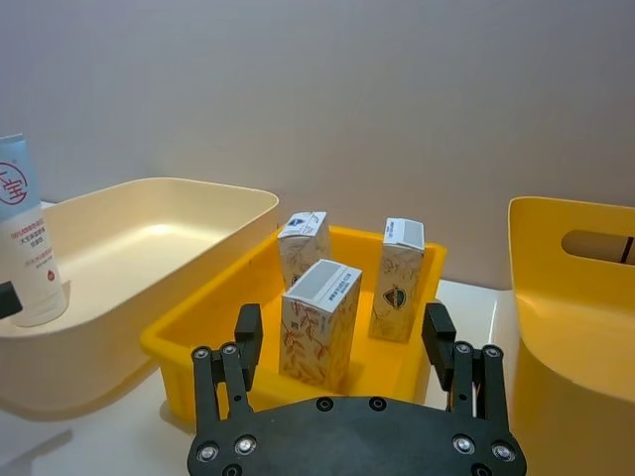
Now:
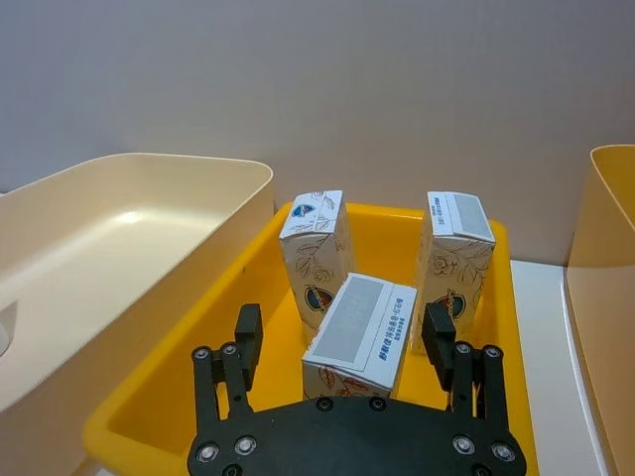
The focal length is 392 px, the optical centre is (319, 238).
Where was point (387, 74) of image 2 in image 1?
[369, 133]
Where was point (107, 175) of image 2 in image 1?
[146, 193]
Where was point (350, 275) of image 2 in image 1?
[320, 260]
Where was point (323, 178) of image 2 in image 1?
[318, 207]
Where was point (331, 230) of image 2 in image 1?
[313, 234]
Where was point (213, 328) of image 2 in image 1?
[225, 298]
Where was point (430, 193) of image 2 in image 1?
[389, 219]
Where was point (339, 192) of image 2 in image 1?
[324, 213]
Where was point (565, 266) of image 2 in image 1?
[497, 289]
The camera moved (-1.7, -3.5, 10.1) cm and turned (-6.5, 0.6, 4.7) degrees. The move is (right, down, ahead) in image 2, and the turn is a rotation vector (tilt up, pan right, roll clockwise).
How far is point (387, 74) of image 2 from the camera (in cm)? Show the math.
In image 1: (369, 133)
Lens distortion: small
Corrected for the turn = (369, 133) rotated by (6.5, -0.6, -4.7) degrees = (356, 80)
Shift in x = 356 - 387 = -31 px
Pixels from centre = 356 - 319 = 37 px
Depth = (focal length * move right - pixels from centre * move ahead) / shift = (392 * (-1.7) - 37 * 10.1) / (-31) = (-666.4 - 373.7) / (-31) = -1040.1 / (-31) = 33.6 cm
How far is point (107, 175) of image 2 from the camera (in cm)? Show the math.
In image 1: (146, 193)
Lens distortion: small
Corrected for the turn = (146, 193) rotated by (6.5, -0.6, -4.7) degrees = (133, 162)
Shift in x = 133 - 107 = 26 px
Pixels from centre = 133 - 319 = -186 px
Depth = (focal length * move right - pixels from centre * move ahead) / shift = (392 * (-1.7) - (-186) * 10.1) / 26 = (-666.4 - (-1878.6)) / 26 = 1212.2 / 26 = 46.6 cm
